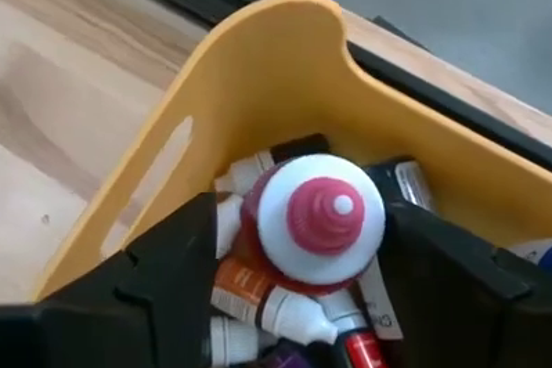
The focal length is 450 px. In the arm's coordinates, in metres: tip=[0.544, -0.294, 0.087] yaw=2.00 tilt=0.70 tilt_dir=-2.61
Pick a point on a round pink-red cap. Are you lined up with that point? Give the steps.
Round pink-red cap: at (318, 215)
Going straight down, the gripper lands at: (301, 209)
Offset right in the picture ≈ 0.004 m
Offset up in the picture ≈ -0.004 m
Picture right, in the arm's axes = (cos(yaw), sin(yaw)) = (cos(2.00), sin(2.00)) = (-0.416, 0.909)
Picture up, in the arm's axes = (-sin(yaw), cos(yaw)) = (-0.909, -0.416)
Move = offset right × picture right + offset up × picture up = 0.004 × (-0.416, 0.909) + (-0.004) × (-0.909, -0.416) = (0.002, 0.005) m
Goal = tip + move = (0.544, -0.294) + (0.002, 0.005) = (0.546, -0.289) m
Length of the move = √(0.002² + 0.005²) = 0.005 m
Lined up (within 0.02 m)? 0.005 < 0.02, so yes
